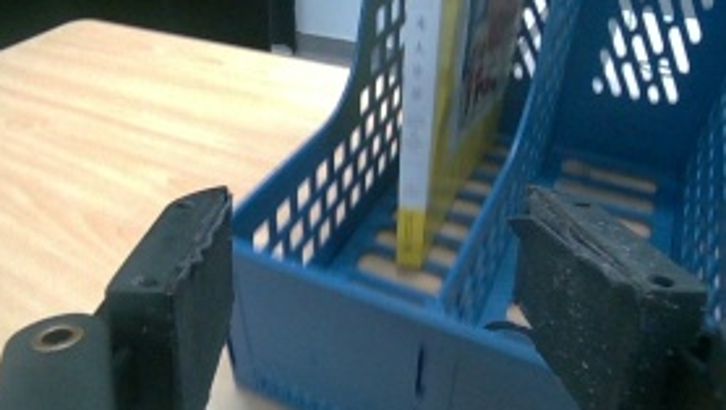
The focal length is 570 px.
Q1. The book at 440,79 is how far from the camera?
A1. Looks like 25.6 centimeters.

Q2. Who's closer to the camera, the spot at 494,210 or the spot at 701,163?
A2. The spot at 494,210, I think.

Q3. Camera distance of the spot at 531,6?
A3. About 35.6 centimeters from the camera.

